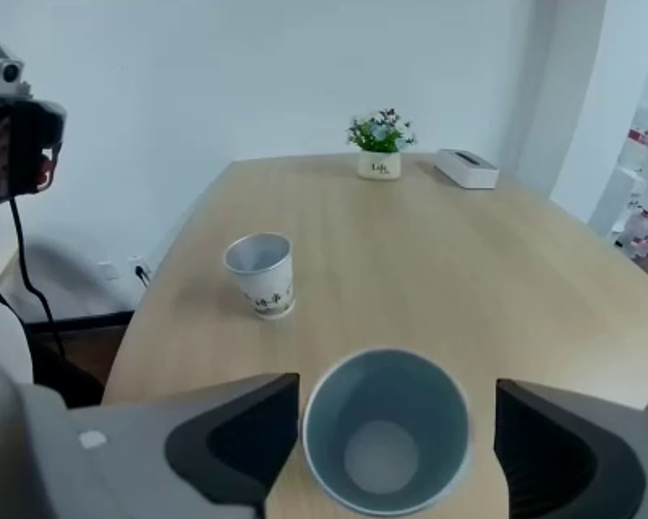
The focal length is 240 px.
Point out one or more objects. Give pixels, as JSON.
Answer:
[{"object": "stand", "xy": [2, 141]}]

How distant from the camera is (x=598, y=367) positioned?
17.0 centimetres

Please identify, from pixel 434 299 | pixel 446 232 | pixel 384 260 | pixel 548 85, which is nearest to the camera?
pixel 434 299

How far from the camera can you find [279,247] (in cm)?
30.8

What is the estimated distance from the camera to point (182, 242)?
489mm

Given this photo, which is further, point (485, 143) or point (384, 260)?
point (485, 143)

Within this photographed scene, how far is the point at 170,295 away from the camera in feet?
1.219

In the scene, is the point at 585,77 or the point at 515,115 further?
the point at 515,115

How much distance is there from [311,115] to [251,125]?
0.709 feet

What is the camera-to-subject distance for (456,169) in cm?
62.7

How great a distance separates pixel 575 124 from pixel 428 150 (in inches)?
25.46

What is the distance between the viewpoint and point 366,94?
2.553 feet

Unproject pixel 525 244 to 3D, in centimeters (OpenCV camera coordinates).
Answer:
(40.4, -3.4, 38.7)

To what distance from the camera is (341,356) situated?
0.874ft

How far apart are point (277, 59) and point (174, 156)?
0.515m

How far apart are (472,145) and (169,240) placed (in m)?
1.413

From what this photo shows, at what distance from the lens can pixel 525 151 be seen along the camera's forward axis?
852 millimetres

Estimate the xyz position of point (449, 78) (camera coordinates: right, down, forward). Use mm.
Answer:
(434, -700, 721)
